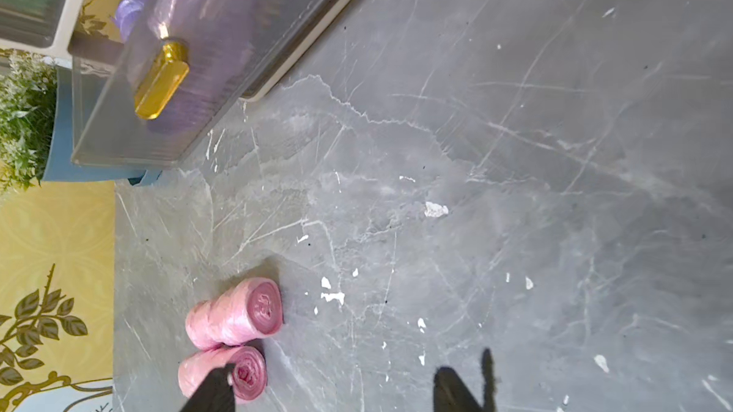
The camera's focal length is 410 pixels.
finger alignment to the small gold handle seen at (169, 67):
7 cm left, 4 cm up
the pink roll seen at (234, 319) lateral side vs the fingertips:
Left
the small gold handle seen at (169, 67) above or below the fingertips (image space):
Above
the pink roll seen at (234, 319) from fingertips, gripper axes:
7 cm left, 15 cm down, 16 cm forward
